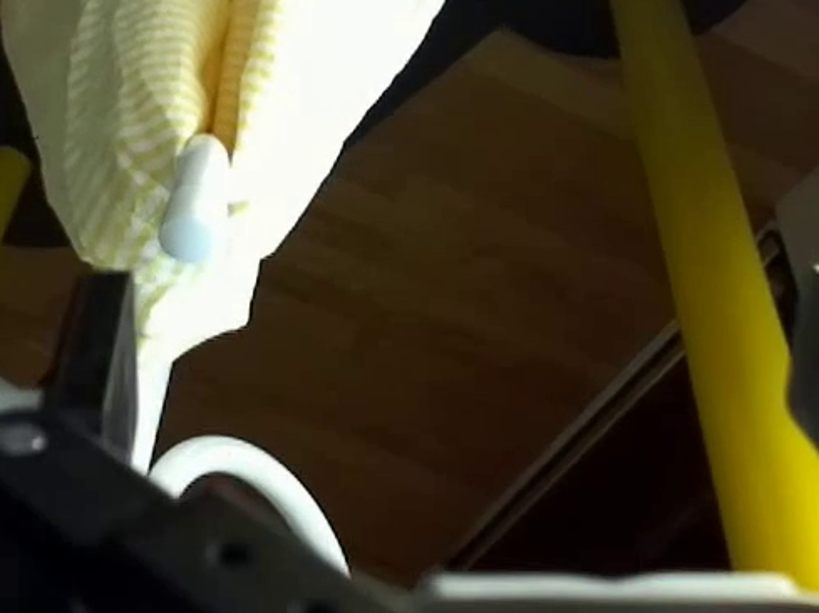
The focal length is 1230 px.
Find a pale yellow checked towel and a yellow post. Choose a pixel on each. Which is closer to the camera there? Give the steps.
Pale yellow checked towel: pixel (213, 10), depth ≈ 46.4 cm
Yellow post: pixel (788, 538), depth ≈ 68.2 cm
Compare the depths: 46.4 < 68.2
Closer to the camera: pale yellow checked towel
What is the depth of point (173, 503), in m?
0.098
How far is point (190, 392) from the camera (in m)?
1.851
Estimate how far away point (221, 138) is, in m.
0.401
